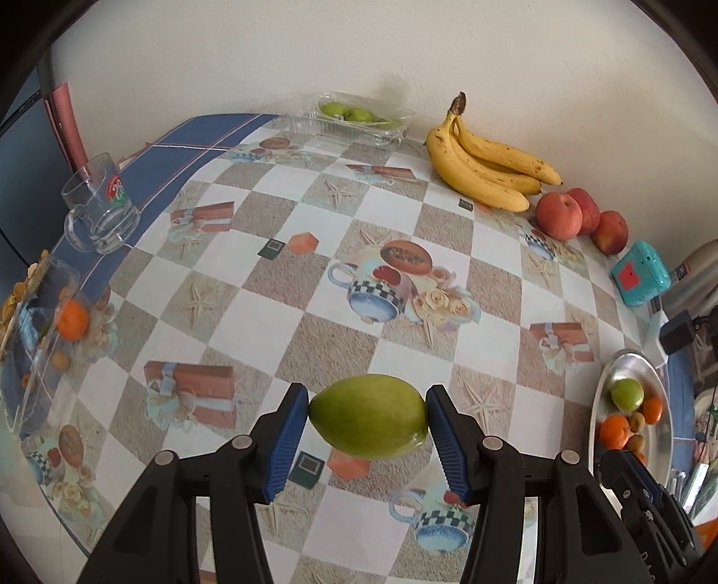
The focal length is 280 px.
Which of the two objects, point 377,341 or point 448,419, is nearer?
point 448,419

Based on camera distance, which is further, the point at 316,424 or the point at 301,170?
the point at 301,170

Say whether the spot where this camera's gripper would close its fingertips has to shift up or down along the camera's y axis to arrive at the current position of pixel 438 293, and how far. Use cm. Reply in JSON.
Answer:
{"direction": "up", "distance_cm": 5.7}

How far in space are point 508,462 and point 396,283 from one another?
0.204m

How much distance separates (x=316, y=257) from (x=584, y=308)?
327 millimetres

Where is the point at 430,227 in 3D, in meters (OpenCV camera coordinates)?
(0.075, -0.099, 0.291)

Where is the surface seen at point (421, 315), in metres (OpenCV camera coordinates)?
(0.051, -0.001, 0.241)

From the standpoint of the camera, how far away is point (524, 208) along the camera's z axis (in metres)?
0.312

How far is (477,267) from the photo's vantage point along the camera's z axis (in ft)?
0.893

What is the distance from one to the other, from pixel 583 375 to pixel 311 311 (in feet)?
0.965

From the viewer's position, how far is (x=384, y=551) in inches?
5.73

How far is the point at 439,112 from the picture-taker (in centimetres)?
35.5

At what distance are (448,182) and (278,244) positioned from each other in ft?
0.778

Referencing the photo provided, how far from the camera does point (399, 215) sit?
0.295 metres

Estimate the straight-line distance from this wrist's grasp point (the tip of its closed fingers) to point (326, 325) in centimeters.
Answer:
10.5

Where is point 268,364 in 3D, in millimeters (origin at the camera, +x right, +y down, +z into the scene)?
(-75, 38, 206)

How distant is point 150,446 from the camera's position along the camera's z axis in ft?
0.517

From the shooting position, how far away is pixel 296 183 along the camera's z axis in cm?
30.3

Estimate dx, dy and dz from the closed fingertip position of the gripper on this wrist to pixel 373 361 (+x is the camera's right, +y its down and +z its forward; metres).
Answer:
(0.008, 0.001, 0.086)

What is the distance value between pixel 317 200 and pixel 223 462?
290mm

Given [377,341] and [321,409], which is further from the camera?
[377,341]

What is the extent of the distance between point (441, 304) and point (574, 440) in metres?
0.199

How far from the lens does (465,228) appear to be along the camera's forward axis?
295 millimetres

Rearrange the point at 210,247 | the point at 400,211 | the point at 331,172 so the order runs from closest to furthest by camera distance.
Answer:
the point at 210,247
the point at 400,211
the point at 331,172

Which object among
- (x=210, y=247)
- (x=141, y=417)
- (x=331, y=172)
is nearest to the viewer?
(x=141, y=417)

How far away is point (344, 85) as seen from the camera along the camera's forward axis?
0.356 m

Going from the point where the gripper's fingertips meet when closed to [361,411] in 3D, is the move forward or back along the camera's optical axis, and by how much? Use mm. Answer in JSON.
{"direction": "back", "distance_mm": 29}
